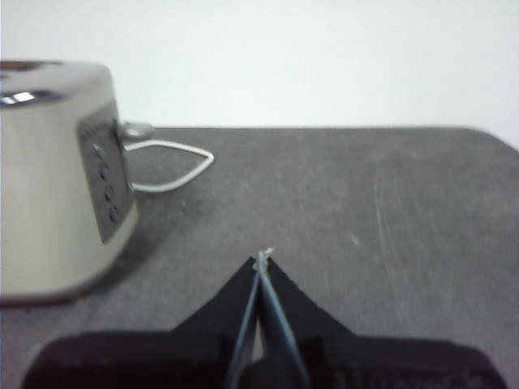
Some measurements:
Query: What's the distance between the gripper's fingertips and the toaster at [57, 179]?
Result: 7.9 inches.
